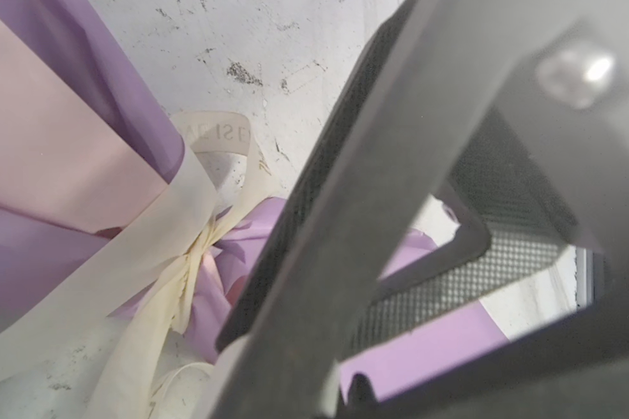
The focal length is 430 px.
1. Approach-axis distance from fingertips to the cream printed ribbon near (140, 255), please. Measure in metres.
0.076 meters
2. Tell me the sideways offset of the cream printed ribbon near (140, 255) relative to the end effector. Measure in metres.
left 0.079 meters
